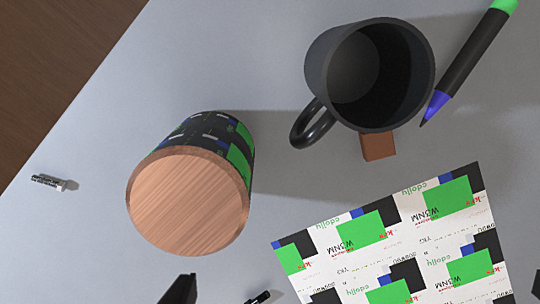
### Looking down the gripper's axis, how far ahead of the tips is the block?
19.5cm

### Which way, up or down in the wrist camera picture, should the jaws move so they point straight at the mug?
up

### Tell me the up/down offset of the marker relative to the end effector's line of sight in the wrist image.
up by 6.3cm

### left/right + up/down from the gripper's centerline to the bolt at (259, 298)
left by 3.5cm; down by 17.7cm

### What lateral correction lines the TCP up with the block?
right by 6.8cm

